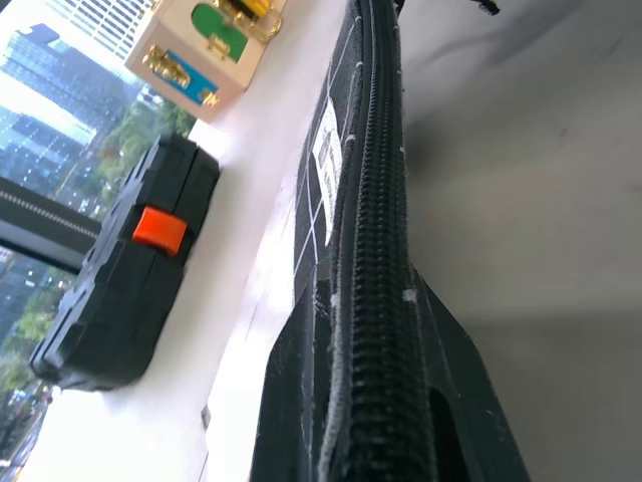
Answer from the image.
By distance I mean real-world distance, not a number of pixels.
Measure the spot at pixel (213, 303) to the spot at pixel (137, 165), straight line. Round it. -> 22 cm
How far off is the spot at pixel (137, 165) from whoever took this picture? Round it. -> 40 cm
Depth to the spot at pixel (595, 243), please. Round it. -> 10 cm
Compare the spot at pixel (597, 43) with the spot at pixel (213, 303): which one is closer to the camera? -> The spot at pixel (597, 43)
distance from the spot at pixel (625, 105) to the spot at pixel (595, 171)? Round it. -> 2 cm
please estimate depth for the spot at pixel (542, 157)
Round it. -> 12 cm
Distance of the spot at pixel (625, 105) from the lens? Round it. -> 11 cm
